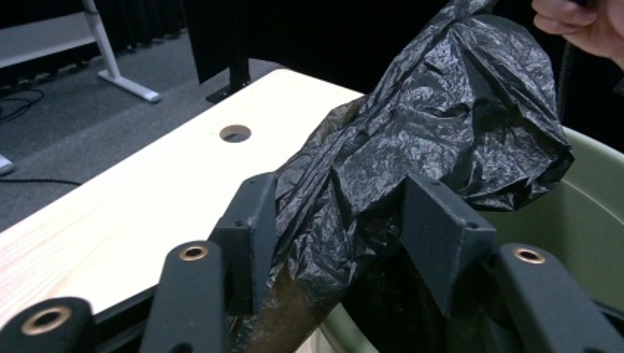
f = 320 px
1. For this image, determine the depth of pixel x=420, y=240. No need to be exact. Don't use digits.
Four inches
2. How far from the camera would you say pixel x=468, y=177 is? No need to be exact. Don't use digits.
Five inches
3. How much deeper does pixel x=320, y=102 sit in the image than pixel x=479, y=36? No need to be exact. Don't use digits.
Eighteen inches
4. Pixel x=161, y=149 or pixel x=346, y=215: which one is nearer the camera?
Pixel x=346, y=215
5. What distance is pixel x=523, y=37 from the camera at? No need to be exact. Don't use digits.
Six inches
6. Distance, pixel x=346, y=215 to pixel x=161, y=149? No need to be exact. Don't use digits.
Seventeen inches
